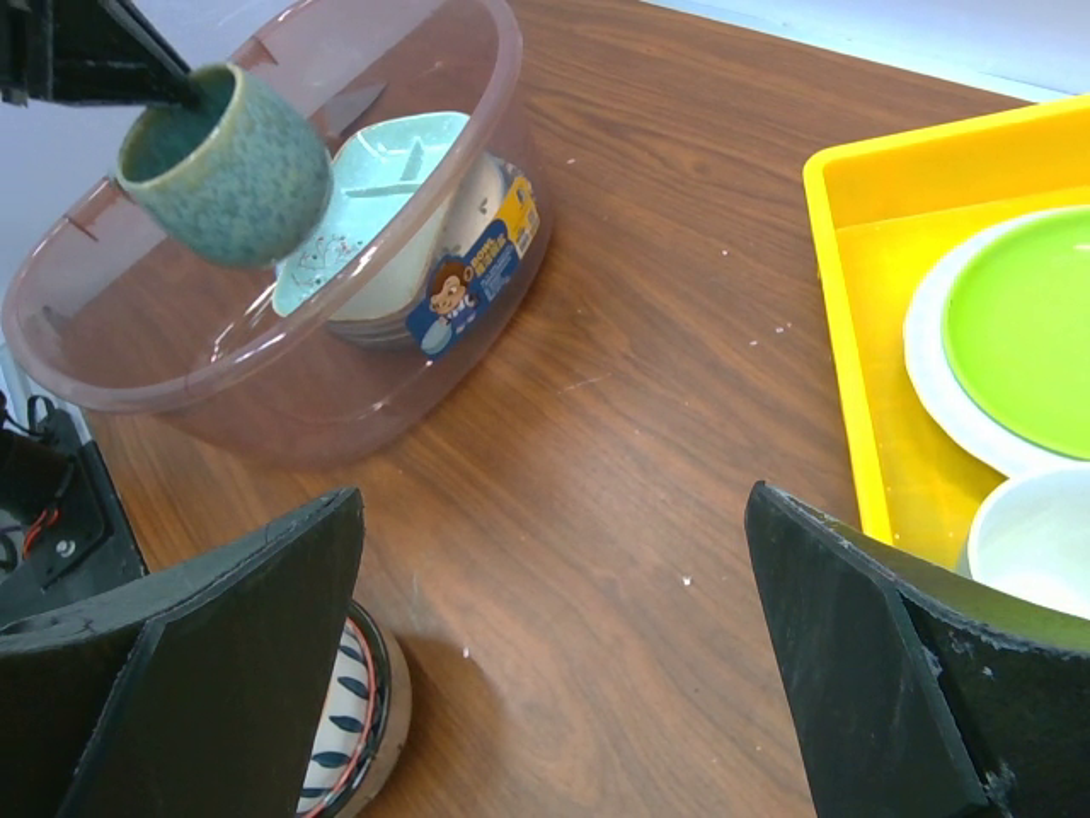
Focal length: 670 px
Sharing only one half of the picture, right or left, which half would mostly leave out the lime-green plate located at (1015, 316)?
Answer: left
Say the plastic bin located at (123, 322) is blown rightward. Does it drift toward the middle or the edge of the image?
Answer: the middle
